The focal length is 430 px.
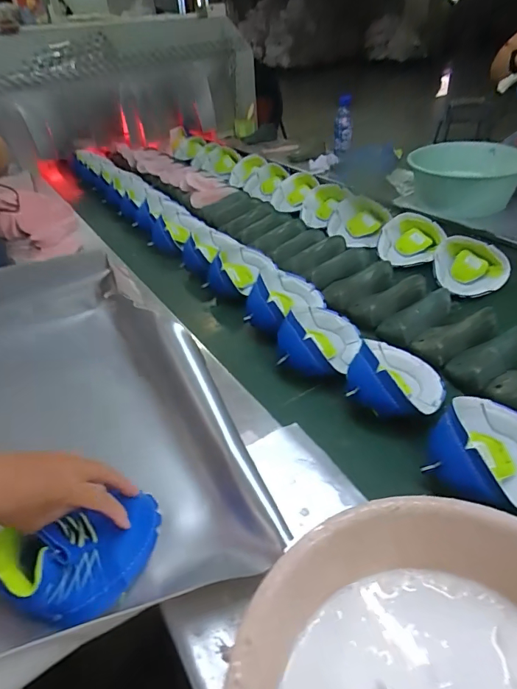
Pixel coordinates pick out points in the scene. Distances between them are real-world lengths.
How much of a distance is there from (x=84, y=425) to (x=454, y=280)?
805mm

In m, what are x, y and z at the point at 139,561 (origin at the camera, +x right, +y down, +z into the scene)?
(-0.127, 0.232, 0.462)

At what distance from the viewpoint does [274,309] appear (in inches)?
31.54

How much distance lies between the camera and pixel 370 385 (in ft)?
2.067

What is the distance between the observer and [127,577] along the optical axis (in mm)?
447

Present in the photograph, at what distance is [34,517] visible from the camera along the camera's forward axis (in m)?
0.405

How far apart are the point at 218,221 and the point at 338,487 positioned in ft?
3.054

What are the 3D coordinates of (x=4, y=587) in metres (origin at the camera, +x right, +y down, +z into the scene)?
(-0.230, 0.220, 0.391)

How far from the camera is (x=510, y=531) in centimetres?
35.9

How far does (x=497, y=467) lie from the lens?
21.27 inches

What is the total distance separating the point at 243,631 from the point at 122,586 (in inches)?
7.53

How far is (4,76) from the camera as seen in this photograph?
1578mm

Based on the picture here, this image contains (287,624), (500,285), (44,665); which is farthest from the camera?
(500,285)

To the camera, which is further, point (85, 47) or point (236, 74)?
point (236, 74)

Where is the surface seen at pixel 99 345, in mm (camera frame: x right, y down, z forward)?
(-279, 2, 755)

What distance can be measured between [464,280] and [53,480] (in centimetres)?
88.3

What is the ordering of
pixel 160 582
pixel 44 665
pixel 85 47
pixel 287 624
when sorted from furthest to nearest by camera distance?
pixel 85 47 > pixel 160 582 > pixel 44 665 > pixel 287 624

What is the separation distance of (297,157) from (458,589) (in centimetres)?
172.8

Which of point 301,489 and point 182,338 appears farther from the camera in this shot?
point 182,338

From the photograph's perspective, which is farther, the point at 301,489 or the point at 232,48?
the point at 232,48

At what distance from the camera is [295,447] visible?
587 mm

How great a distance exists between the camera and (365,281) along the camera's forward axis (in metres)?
0.892

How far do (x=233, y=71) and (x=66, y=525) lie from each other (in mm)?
2164
